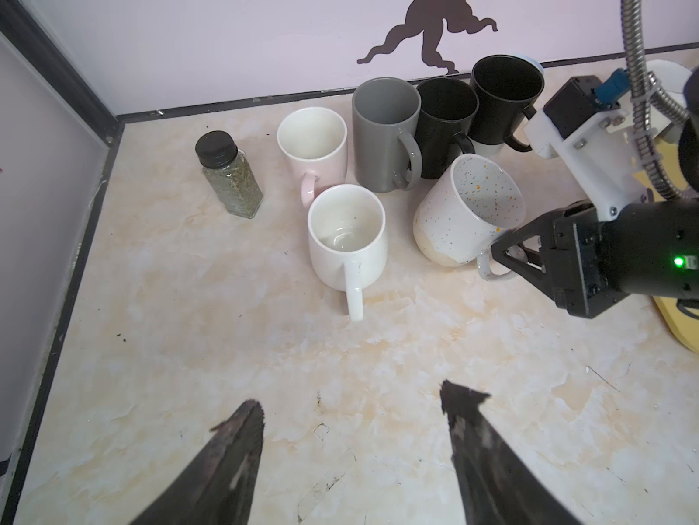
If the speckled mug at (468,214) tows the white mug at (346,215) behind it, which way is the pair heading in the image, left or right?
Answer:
right
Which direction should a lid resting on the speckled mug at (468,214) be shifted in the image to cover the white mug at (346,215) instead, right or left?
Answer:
left
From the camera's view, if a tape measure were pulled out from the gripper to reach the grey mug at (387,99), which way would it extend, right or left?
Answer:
right
